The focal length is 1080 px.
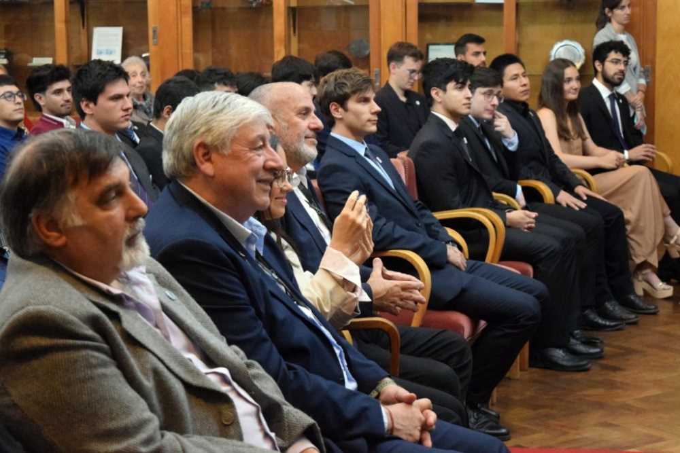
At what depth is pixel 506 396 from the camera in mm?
4656

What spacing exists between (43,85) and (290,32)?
268 cm

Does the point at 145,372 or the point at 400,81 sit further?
the point at 400,81

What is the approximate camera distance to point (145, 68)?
7.39 meters

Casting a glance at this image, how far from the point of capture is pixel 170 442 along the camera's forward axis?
5.89 feet

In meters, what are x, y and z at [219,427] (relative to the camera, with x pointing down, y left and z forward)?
(0.37, 0.22, 2.00)

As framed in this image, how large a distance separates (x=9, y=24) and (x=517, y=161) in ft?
15.2

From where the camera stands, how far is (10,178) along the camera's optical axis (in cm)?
180

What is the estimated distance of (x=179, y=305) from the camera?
2.16m

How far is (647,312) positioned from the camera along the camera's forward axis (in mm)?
6137

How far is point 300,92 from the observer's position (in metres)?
3.70

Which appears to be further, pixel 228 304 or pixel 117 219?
pixel 228 304

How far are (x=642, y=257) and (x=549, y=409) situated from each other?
2.42 metres

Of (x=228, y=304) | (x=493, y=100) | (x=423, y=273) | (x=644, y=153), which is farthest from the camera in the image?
(x=644, y=153)

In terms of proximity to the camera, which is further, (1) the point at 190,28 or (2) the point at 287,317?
(1) the point at 190,28

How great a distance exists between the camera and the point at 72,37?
852 centimetres

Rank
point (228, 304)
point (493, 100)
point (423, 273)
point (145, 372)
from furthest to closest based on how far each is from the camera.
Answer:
point (493, 100) → point (423, 273) → point (228, 304) → point (145, 372)

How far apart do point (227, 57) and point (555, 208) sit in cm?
333

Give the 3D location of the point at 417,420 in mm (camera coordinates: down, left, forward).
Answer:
(474, -190, 2639)

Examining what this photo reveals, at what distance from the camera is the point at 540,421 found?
425 centimetres

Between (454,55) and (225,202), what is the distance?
18.4ft

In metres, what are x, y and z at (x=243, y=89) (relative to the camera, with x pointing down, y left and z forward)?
(-0.80, 0.57, 6.30)

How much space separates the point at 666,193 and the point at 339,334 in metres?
4.48
